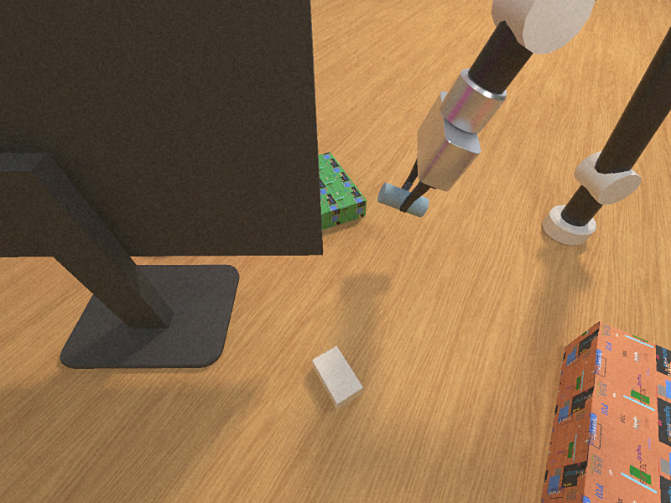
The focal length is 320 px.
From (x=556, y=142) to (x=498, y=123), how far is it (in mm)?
142

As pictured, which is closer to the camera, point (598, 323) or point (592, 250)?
point (598, 323)

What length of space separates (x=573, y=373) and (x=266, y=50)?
18.77 inches

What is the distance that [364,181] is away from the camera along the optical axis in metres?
0.688

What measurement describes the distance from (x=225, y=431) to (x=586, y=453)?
379 millimetres

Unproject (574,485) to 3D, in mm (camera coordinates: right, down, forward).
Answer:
(223, 219, 300)

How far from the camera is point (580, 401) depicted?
353 mm

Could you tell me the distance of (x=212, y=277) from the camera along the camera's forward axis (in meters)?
0.517

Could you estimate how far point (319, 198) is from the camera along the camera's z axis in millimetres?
310

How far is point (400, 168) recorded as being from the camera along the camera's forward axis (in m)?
0.718

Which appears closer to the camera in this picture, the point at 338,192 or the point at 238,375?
the point at 238,375

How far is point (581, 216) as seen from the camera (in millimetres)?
536

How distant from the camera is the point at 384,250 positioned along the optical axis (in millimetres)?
565

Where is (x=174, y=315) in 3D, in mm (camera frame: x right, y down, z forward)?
(-237, 94, 473)

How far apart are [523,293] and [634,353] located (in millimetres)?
156

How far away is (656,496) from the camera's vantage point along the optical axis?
28.2 centimetres

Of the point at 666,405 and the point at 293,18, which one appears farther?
the point at 666,405

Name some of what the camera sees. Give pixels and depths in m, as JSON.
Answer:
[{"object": "monitor", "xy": [157, 160], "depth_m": 0.276}, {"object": "box", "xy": [337, 377], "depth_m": 0.399}, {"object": "cylinder", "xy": [398, 197], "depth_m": 0.465}]
